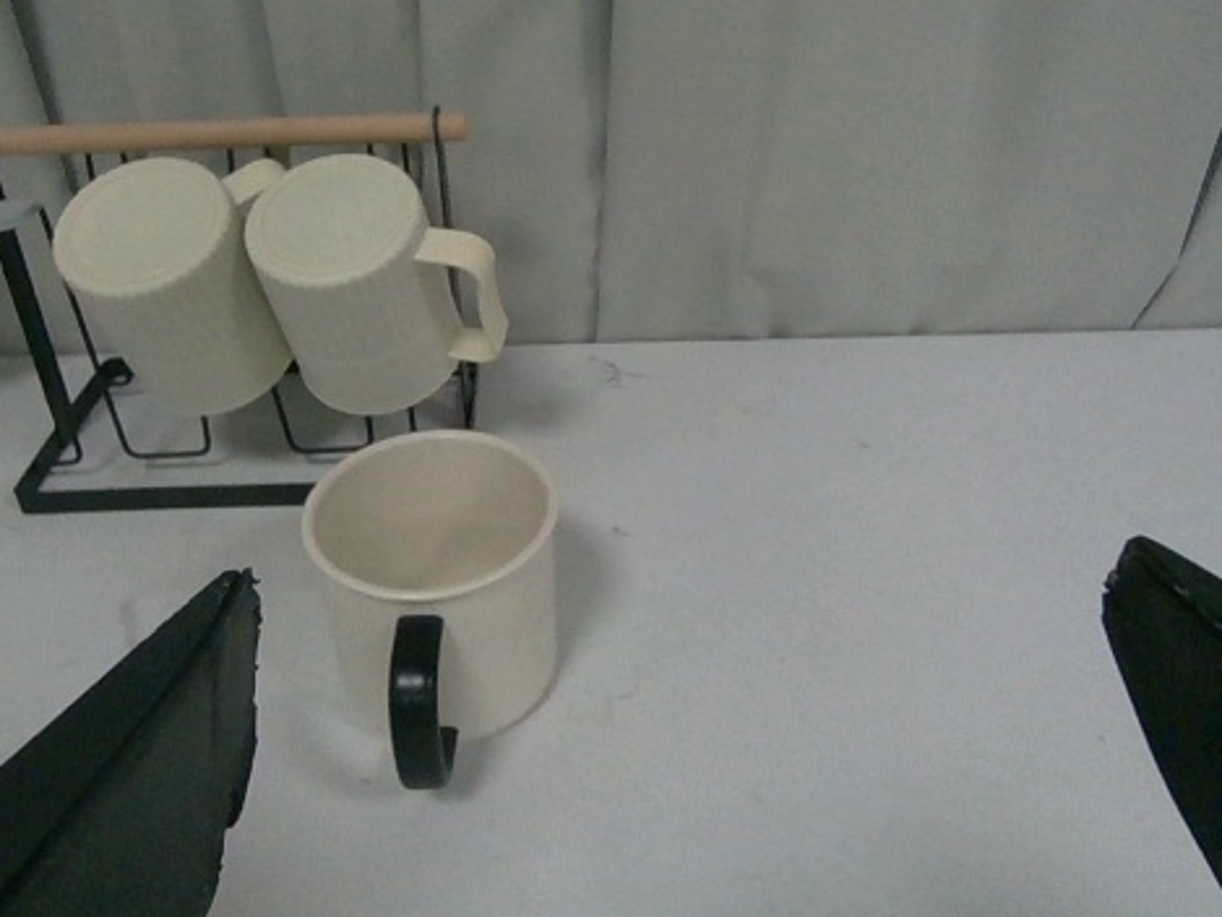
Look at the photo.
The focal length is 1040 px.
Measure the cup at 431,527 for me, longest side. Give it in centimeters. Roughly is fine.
12 cm.

